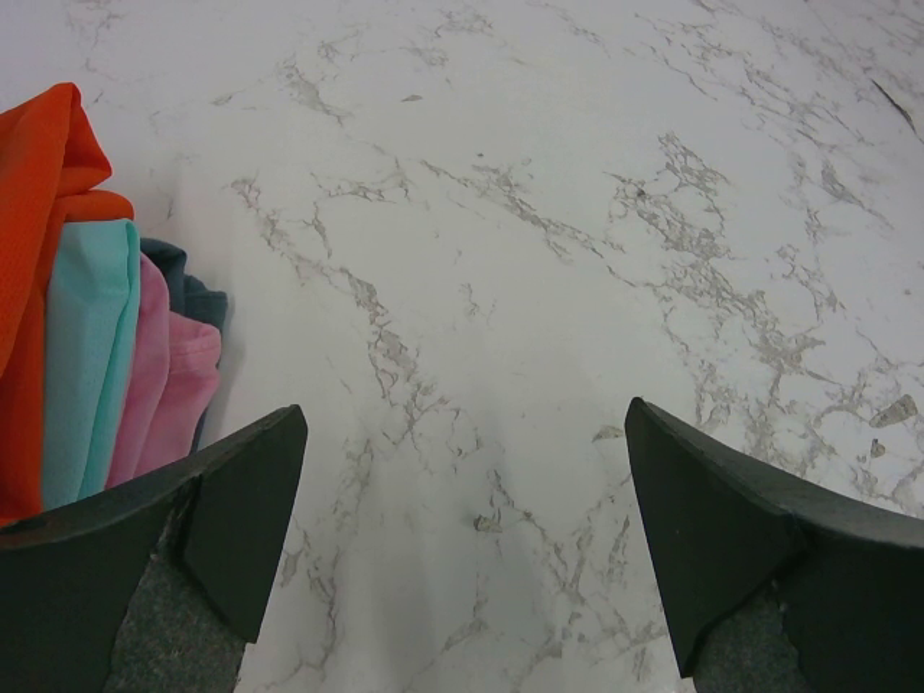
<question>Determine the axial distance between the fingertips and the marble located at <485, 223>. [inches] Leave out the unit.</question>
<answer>5.9</answer>
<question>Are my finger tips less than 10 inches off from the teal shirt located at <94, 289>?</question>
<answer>Yes.</answer>
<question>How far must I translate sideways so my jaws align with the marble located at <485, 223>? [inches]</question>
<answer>0.4 to the right</answer>
